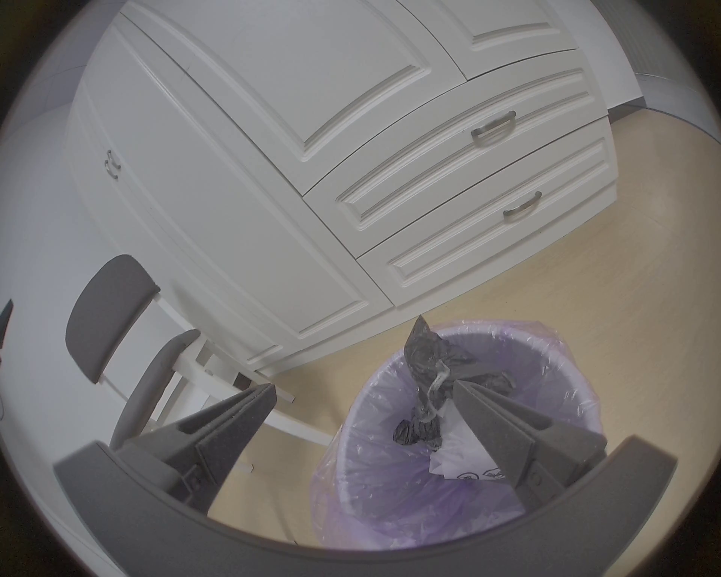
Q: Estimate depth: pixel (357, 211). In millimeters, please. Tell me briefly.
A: Pixel (357, 211) sits about 388mm away.
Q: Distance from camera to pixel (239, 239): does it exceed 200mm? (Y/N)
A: Y
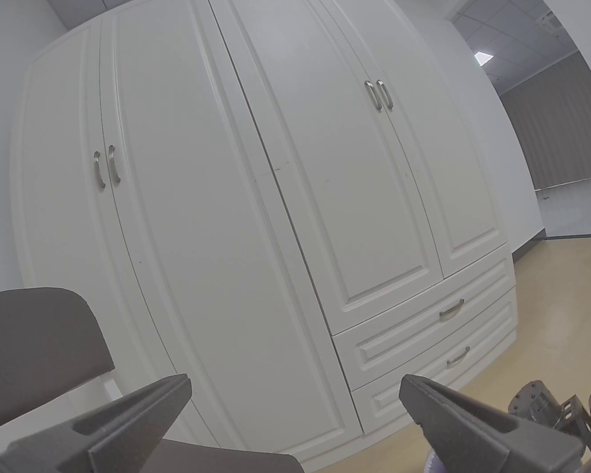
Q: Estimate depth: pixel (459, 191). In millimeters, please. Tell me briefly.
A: Pixel (459, 191) sits about 678mm away.
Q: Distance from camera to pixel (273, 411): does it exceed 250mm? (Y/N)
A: Y
